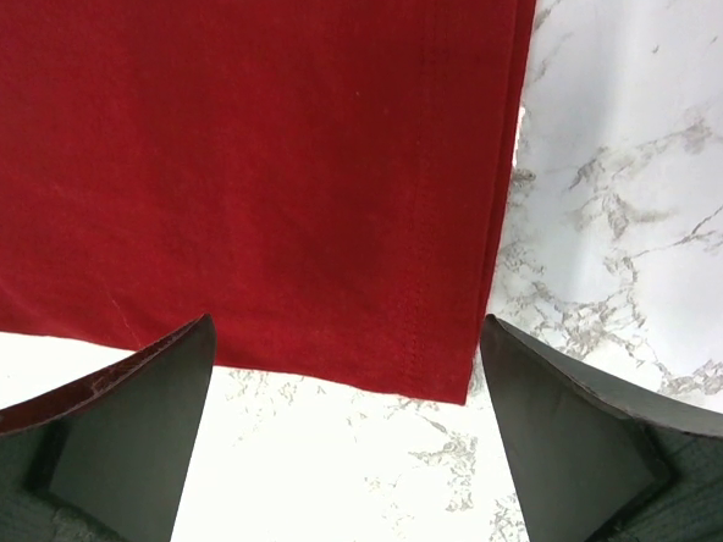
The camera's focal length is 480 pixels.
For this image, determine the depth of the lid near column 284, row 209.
No lid visible.

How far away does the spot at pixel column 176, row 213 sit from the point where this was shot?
166 millimetres.

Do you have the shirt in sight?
Yep.

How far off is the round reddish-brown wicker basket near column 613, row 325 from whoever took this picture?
No round reddish-brown wicker basket in this image.

